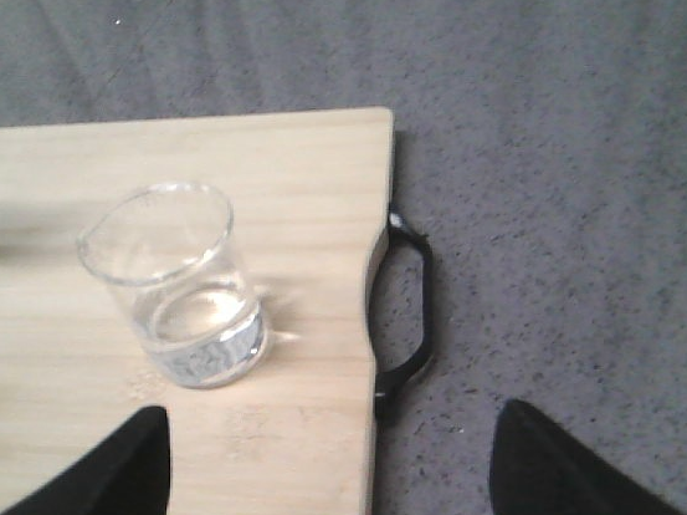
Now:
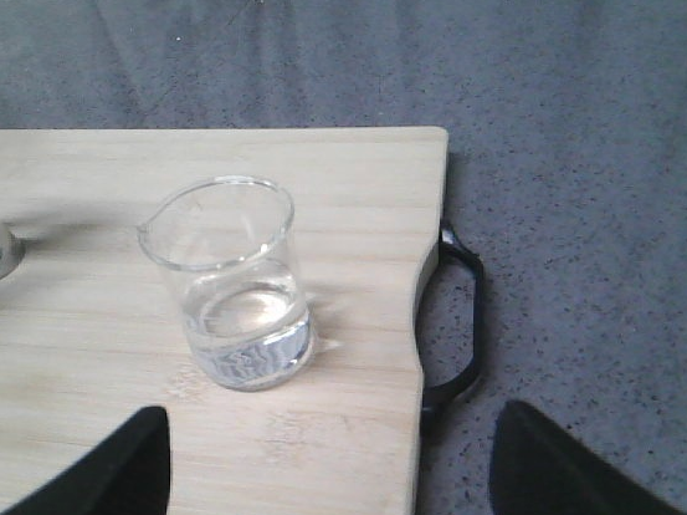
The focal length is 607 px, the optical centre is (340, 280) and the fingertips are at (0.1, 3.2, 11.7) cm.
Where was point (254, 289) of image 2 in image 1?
[204, 289]
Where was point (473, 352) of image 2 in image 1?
[424, 333]
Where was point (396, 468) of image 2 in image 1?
[352, 455]
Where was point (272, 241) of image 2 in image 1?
[215, 246]
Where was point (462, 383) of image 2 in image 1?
[415, 365]
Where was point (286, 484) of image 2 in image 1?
[247, 478]
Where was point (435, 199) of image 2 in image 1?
[382, 183]
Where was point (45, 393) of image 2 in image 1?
[4, 404]
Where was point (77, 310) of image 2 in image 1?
[30, 317]
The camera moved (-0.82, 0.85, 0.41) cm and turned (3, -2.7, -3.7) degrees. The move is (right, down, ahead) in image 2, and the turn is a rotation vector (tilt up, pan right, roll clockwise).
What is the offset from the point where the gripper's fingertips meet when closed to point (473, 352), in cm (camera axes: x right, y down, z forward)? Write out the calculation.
Same point in image 1: (424, 333)
Lens distortion: small
With the camera's turn undone = (424, 333) rotated by (-3, 2.7, 3.7) degrees = (449, 372)
Parallax in x = 449 - 473 = -24 px
Pixels from centre = 449 - 340 = 109 px
Depth = (focal length * move right - pixels from centre * move ahead) / parallax = (607 * (-0.82) - 109 * 0.41) / (-24) = (-497.74 - 44.69) / (-24) = -542.43 / (-24) = 22.6 cm
Right of the camera = (x - centre x) * depth / focal length = (473 - 340) * 22.6 / 607 = 5.0 cm
Down from the camera = (y - centre y) * depth / focal length = (352 - 280) * 22.6 / 607 = 2.7 cm
Offset = (right, down, depth) - fingertips = (5.0, 2.7, 22.6) - (0.1, 3.2, 11.7) = (4.9, -0.5, 10.9) cm
Is that point where the fingertips would close? no
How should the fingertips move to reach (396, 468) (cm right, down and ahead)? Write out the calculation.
Same point in image 1: (352, 455)
Lens distortion: small
With the camera's turn undone = (352, 455) rotated by (-3, 2.7, 3.7) degrees = (369, 492)
Parallax in x = 369 - 396 = -27 px
Pixels from centre = 369 - 340 = 29 px
Depth = (focal length * move right - pixels from centre * move ahead) / parallax = (607 * (-0.82) - 29 * 0.41) / (-27) = (-497.74 - 11.89) / (-27) = -509.63 / (-27) = 18.9 cm
Right of the camera = (x - centre x) * depth / focal length = (396 - 340) * 18.9 / 607 = 1.7 cm
Down from the camera = (y - centre y) * depth / focal length = (468 - 280) * 18.9 / 607 = 5.9 cm
Offset = (right, down, depth) - fingertips = (1.7, 5.9, 18.9) - (0.1, 3.2, 11.7) = (1.6, 2.7, 7.2) cm
Is that point where the fingertips would close? no
